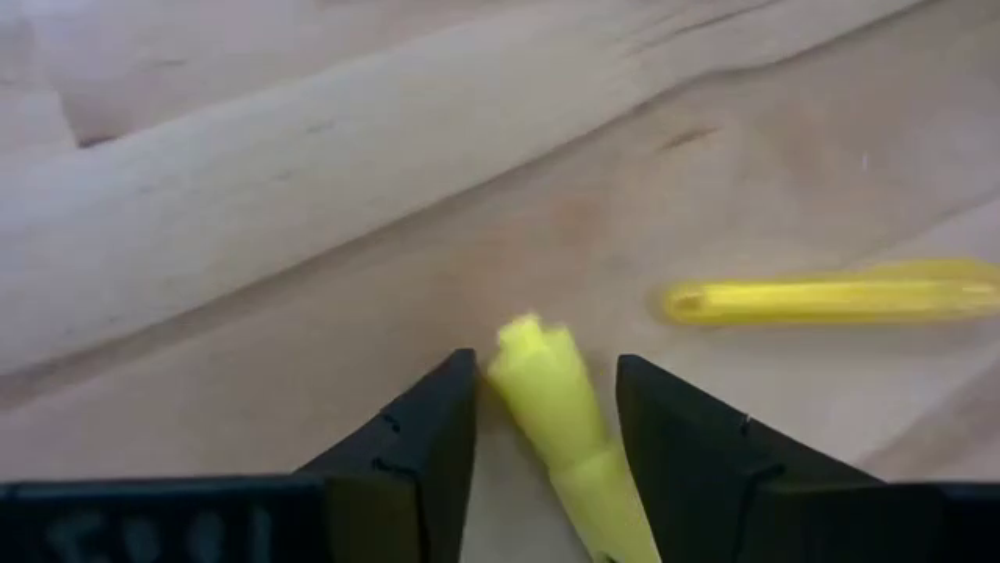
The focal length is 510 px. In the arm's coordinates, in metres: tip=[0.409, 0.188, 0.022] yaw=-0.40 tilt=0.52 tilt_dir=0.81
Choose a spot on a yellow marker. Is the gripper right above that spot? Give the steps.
Yellow marker: at (922, 290)
Where the gripper would land: (551, 374)
Error right in the picture ≈ 0.086 m
Error up in the picture ≈ 0.019 m
Picture right, in the arm's axes = (cos(yaw), sin(yaw)) = (cos(-0.40), sin(-0.40)) = (0.921, -0.389)
Picture up, in the arm's axes = (-sin(yaw), cos(yaw)) = (0.389, 0.921)
Move = error right × picture right + error up × picture up = 0.086 × (0.921, -0.389) + 0.019 × (0.389, 0.921) = (0.087, -0.016) m
Target = tip + move = (0.409, 0.188) + (0.087, -0.016) = (0.496, 0.172) m
Distance to move = √(0.087² + (-0.016)²) = 0.088 m
Lined up (within 0.02 m)? 0.088 ≥ 0.02, so no
